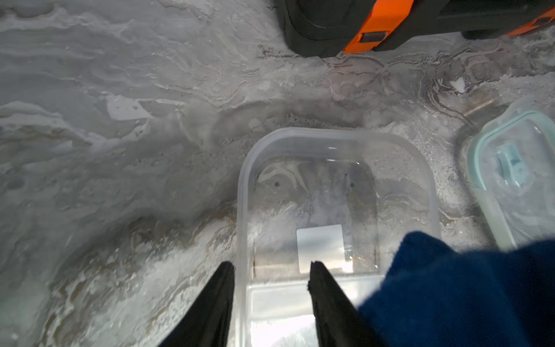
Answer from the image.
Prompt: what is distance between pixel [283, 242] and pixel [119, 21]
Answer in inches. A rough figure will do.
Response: 9 in

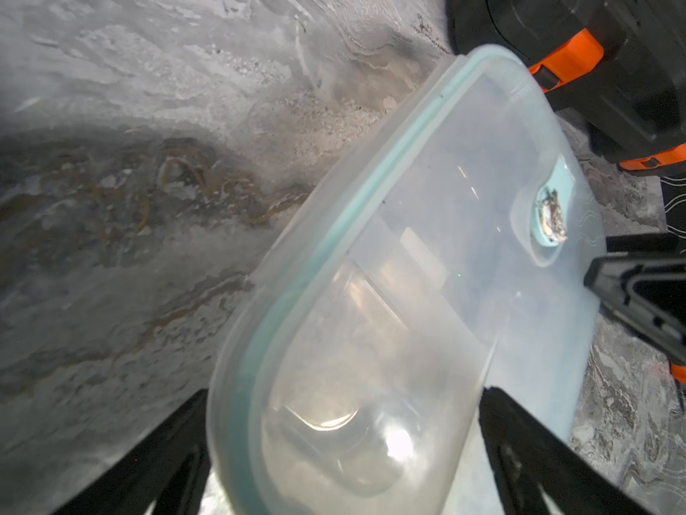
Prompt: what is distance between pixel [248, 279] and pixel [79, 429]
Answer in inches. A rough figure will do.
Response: 3 in

